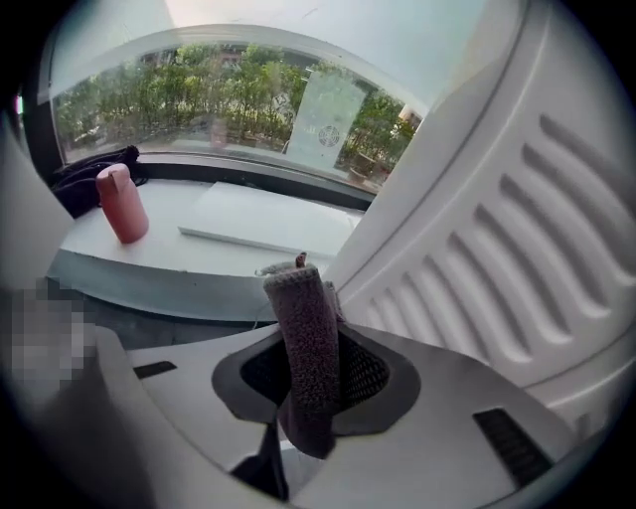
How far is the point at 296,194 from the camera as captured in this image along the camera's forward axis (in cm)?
44.7

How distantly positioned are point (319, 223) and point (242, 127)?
41.8 cm

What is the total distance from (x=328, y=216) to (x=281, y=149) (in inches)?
12.08

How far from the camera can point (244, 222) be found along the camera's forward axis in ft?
0.975

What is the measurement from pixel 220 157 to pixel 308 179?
0.292 metres

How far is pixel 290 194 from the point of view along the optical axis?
0.442 m

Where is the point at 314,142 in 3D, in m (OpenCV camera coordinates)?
(-0.022, -0.387, 0.471)

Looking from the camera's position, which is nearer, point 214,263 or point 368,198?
point 214,263

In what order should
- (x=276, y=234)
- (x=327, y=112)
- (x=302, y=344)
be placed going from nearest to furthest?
(x=302, y=344) < (x=276, y=234) < (x=327, y=112)

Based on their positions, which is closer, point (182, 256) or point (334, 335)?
point (334, 335)

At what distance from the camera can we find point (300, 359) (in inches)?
2.73

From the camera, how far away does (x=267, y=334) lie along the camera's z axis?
0.078 m

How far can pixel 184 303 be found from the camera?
27.7 cm

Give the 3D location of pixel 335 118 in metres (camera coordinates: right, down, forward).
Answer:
(0.050, -0.450, 0.414)

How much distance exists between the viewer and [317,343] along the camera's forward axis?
7.0 cm

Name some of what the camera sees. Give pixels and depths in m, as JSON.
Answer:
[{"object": "grey-brown cloth", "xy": [308, 348], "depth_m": 0.069}]

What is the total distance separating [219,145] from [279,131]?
21.8cm

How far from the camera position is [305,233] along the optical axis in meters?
0.347
